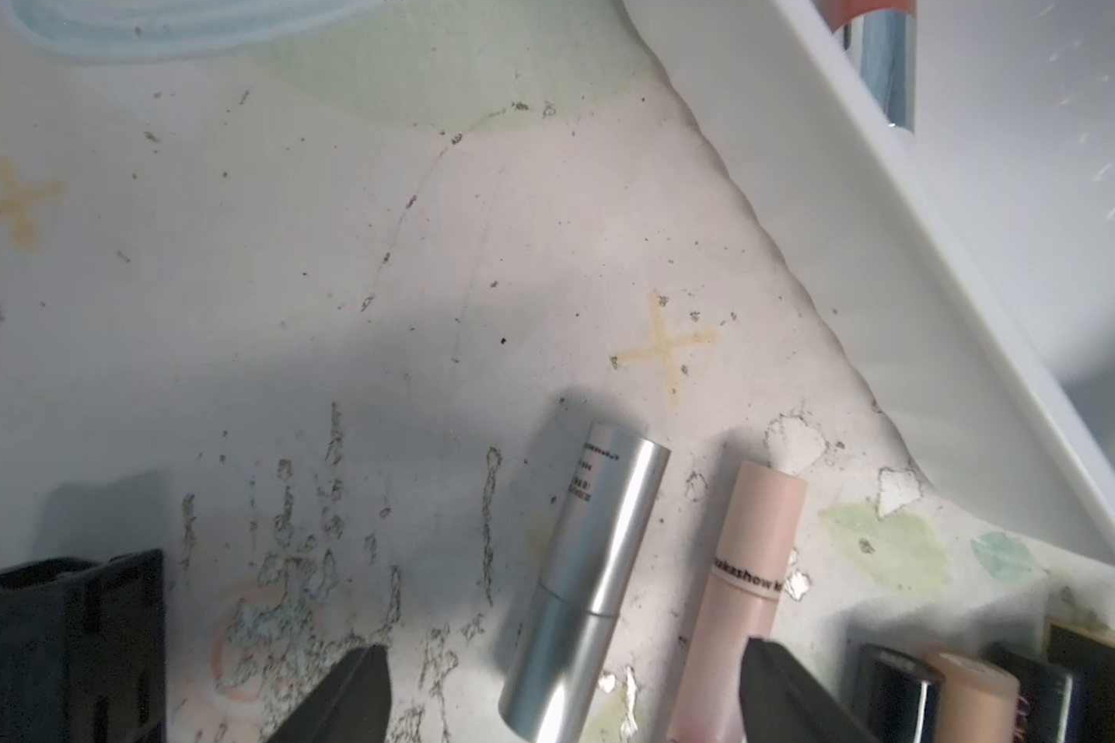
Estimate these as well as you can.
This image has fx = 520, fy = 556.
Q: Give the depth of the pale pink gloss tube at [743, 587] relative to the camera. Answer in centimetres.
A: 14.0 centimetres
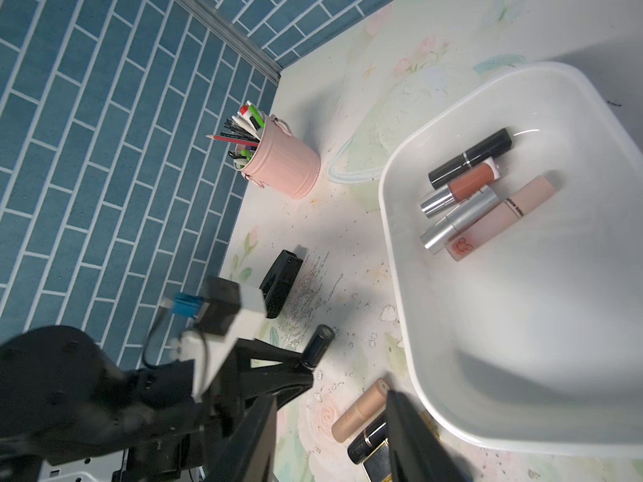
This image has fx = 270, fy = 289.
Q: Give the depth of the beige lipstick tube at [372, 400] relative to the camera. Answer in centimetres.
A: 28.0 centimetres
